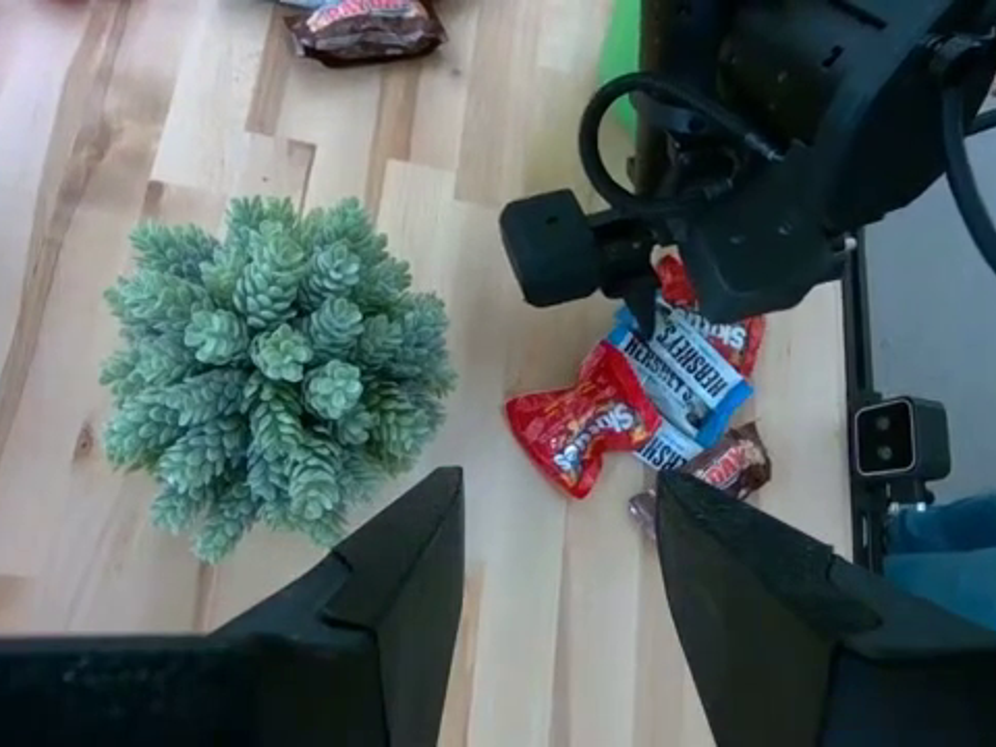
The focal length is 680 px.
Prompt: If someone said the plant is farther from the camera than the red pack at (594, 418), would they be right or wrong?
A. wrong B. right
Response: A

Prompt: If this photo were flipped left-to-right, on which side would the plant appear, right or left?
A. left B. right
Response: B

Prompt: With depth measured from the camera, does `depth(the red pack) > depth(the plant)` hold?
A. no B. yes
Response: B

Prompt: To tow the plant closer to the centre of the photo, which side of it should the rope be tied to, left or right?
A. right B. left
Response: A

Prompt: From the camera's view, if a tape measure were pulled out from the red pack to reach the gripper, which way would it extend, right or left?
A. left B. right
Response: A

